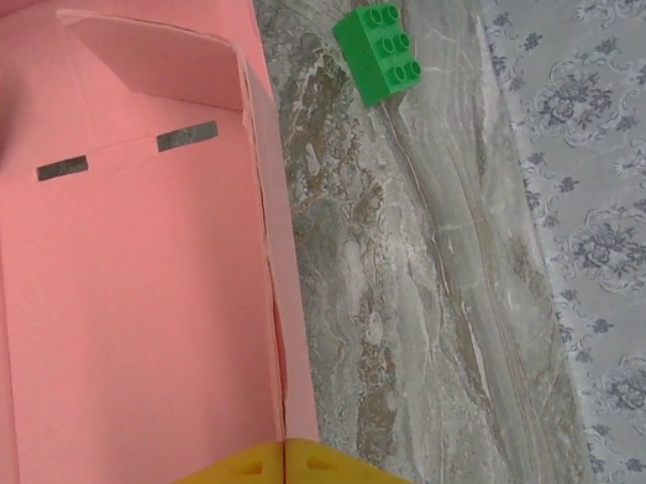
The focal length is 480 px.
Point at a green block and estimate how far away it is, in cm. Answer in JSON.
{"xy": [371, 36], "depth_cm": 25.6}
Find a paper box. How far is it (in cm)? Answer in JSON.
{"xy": [94, 325], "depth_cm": 14.6}
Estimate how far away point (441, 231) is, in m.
0.300
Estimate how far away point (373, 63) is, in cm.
25.9
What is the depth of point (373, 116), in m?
0.277
